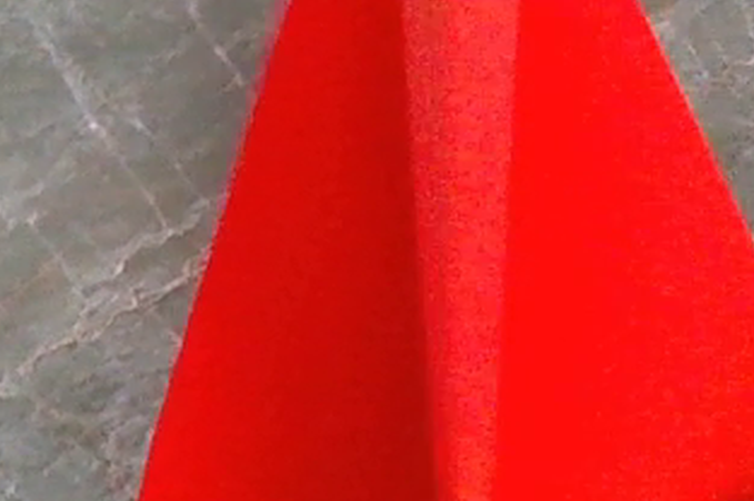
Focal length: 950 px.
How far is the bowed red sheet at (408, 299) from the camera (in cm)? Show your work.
True size ≈ 7.7 cm
Edges: (161, 414), (710, 161)
Apparent size = √((710 - 161)² + (414 - 161)²) = 604 px
Distance = focal length × true size / apparent size = 950 × 7.7 / 604 = 12.1 cm
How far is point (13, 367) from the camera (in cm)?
12.6
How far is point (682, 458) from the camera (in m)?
0.11
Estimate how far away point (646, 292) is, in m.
0.11
